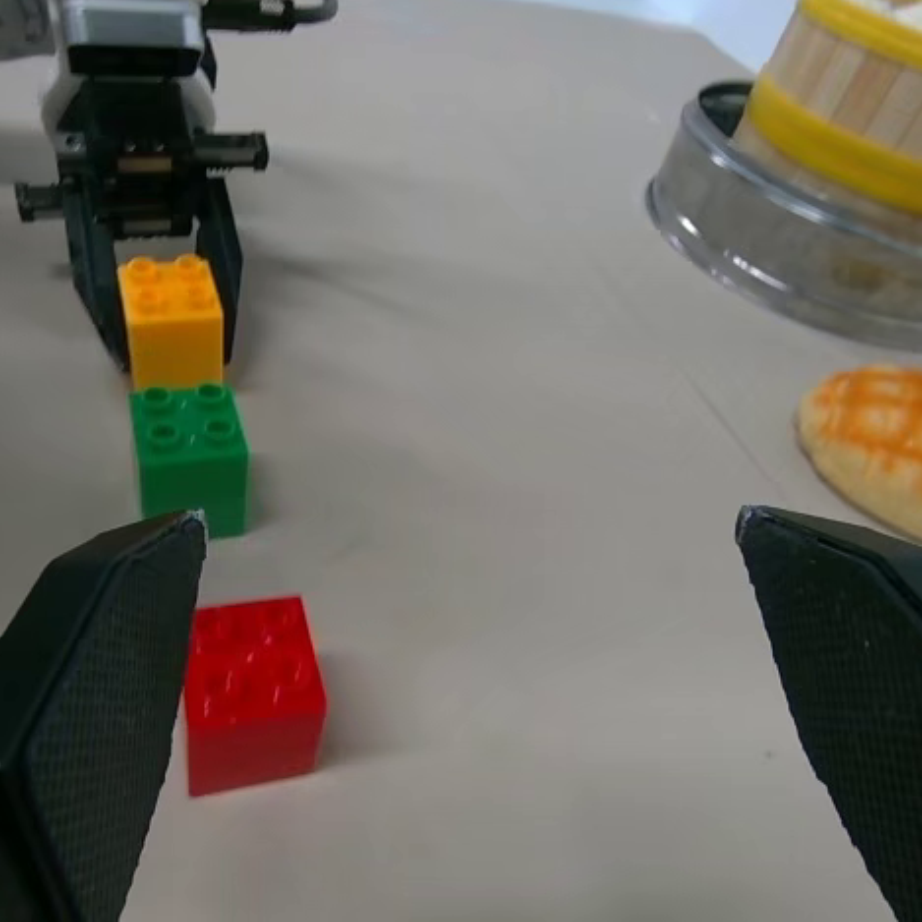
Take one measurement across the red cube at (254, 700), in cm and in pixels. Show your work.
True span ≈ 4.3 cm
Endpoints: (250, 602), (258, 782)
Span in pixels = √((258 − 250)² + (782 − 602)²) = 180 px
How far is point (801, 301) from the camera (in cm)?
42.9
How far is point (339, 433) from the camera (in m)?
0.280
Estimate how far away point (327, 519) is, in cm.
25.3
